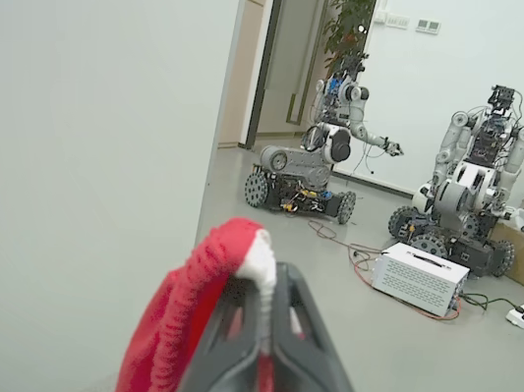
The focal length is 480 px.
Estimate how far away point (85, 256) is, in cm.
89.1
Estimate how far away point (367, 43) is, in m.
4.339
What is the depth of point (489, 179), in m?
2.794
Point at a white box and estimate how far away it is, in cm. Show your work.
Location: (417, 277)
Opposite edges: (377, 259), (456, 294)
Span in pixels = √((456 − 377)² + (294 − 259)²) = 86 px
Real span ≈ 36.0 cm
Depth = focal length × real span / span in pixels = 480 × 36.0 / 86 = 200.9 cm
